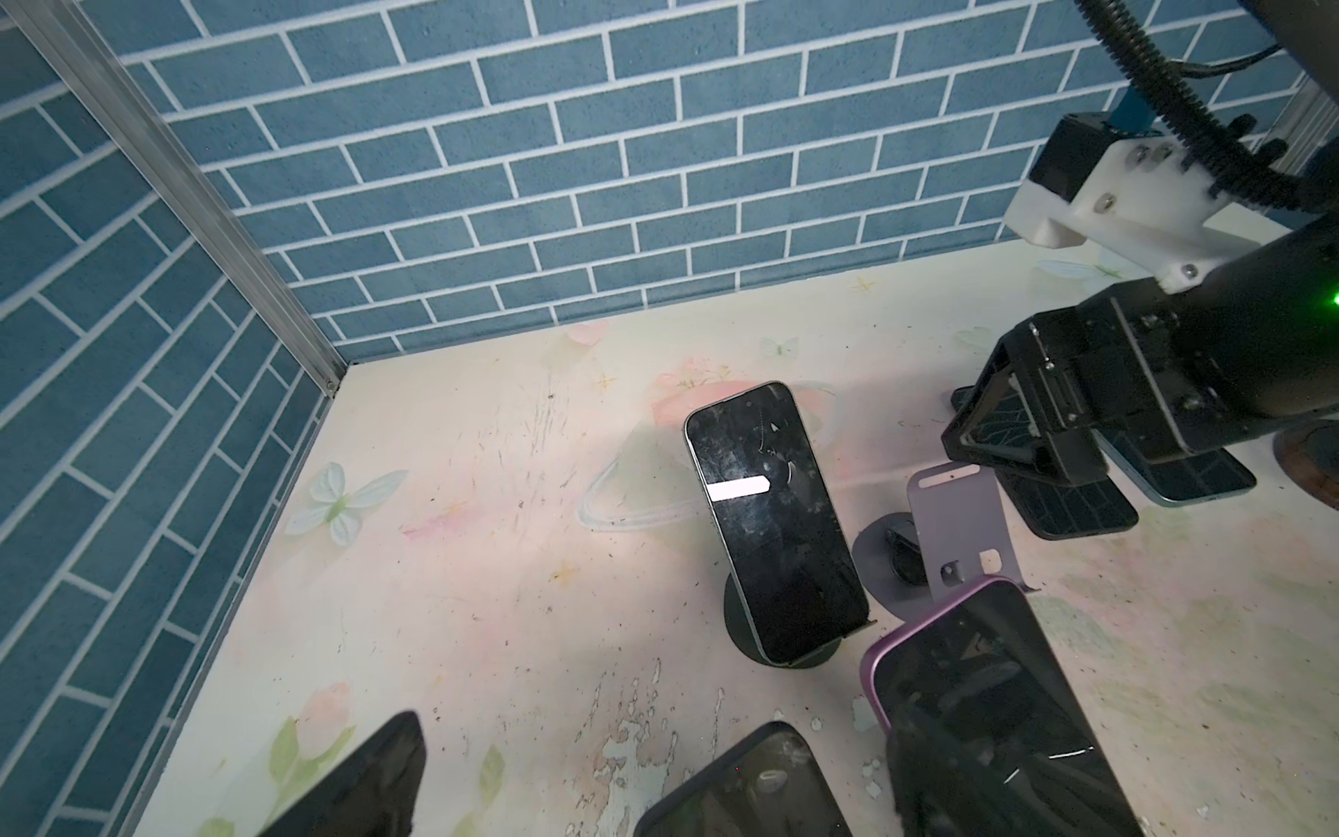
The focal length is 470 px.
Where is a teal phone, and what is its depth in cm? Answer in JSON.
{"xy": [775, 522], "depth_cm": 27.7}
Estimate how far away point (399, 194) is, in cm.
51.5
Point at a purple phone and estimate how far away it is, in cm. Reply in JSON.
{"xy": [971, 681], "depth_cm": 17.4}
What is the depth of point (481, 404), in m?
0.533
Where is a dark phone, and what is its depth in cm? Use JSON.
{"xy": [747, 790], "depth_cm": 16.6}
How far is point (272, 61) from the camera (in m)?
0.427
